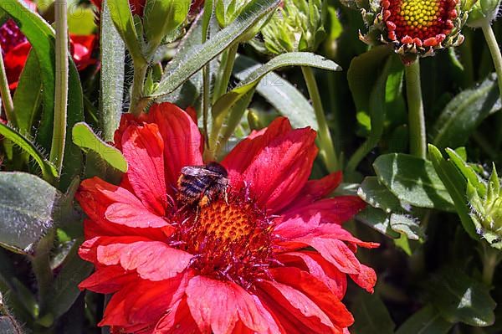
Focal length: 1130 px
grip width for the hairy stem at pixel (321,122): 3 millimetres
